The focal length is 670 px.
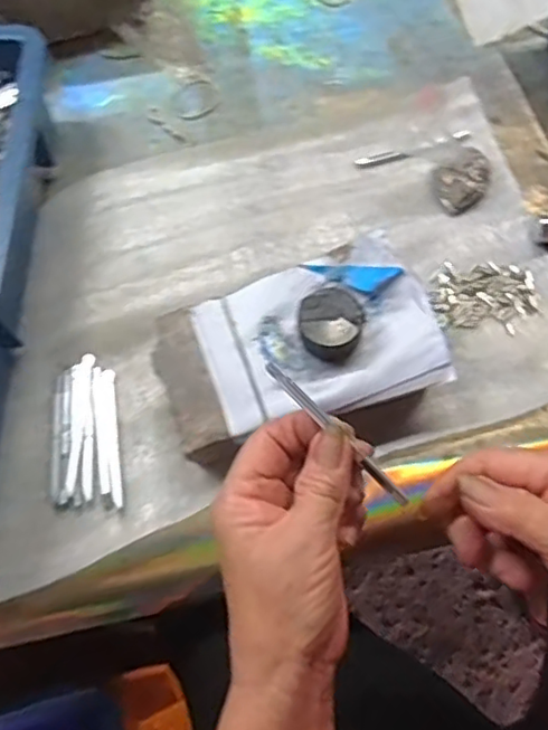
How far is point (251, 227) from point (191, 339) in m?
0.11

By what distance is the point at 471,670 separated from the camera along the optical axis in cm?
84.2

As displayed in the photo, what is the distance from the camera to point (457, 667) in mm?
845

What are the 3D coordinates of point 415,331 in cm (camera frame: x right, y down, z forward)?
(8.6, -2.1, 40.0)

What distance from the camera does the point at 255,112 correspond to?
0.52 m

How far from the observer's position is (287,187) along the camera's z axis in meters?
0.48

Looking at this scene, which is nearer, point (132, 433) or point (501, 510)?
point (501, 510)

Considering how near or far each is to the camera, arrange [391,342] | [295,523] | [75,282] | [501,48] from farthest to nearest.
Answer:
[501,48] → [75,282] → [391,342] → [295,523]

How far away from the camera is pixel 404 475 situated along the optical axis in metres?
0.42

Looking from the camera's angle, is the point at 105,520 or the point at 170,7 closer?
the point at 105,520

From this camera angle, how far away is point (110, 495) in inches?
16.35

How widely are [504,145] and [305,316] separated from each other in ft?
0.78

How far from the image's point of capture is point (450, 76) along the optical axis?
0.52m

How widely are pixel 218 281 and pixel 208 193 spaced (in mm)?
69

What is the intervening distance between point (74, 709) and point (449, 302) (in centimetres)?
46.0

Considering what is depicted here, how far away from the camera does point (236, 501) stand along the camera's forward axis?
0.975 ft

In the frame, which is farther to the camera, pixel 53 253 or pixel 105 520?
pixel 53 253

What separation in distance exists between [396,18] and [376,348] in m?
0.32

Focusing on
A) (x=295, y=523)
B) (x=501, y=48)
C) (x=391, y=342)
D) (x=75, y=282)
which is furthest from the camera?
(x=501, y=48)

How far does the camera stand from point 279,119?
514 mm

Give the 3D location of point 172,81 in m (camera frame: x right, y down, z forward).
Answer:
(-0.079, -0.226, 0.530)

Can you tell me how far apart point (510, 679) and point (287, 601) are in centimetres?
68.7

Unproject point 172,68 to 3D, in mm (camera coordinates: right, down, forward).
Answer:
(-80, -237, 532)
